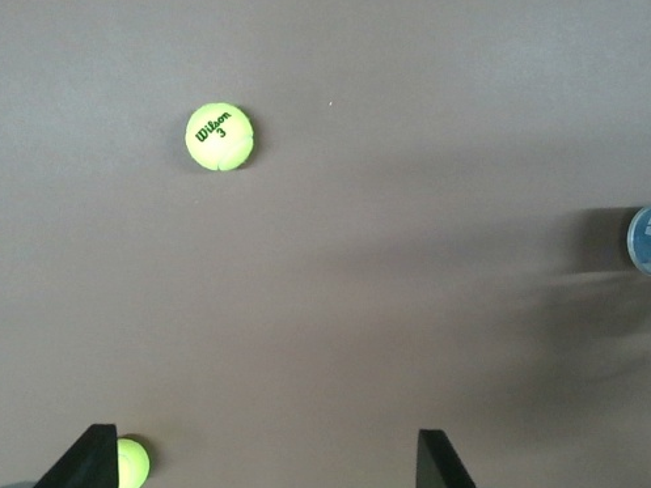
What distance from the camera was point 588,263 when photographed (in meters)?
0.620

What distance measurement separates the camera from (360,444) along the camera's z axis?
2.140 ft

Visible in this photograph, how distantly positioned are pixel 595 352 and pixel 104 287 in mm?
609

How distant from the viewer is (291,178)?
0.571 m

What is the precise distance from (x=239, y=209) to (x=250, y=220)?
0.058 feet

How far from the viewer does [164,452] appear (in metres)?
0.636

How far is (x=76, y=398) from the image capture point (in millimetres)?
611

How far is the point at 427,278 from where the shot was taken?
0.609 meters

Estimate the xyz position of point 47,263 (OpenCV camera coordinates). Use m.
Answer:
(-0.323, 0.023, 0.572)

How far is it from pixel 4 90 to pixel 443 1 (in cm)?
47.3

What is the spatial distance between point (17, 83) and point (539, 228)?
601 millimetres

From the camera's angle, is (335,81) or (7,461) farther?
(7,461)

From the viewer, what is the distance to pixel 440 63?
556 millimetres

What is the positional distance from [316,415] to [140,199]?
13.44 inches

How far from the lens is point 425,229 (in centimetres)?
59.6

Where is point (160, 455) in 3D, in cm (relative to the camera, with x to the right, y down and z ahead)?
(-21.5, 27.6, 63.7)

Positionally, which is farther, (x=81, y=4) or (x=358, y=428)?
(x=358, y=428)

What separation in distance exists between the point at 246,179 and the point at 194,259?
111mm

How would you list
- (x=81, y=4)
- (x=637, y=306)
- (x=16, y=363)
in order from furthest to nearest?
(x=637, y=306) > (x=16, y=363) > (x=81, y=4)

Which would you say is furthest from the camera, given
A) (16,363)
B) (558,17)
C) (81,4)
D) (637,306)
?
(637,306)

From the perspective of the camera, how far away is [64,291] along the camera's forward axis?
580 mm

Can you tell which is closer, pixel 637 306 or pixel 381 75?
pixel 381 75

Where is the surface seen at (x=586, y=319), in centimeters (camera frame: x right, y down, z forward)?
(32.1, 9.4, 63.5)
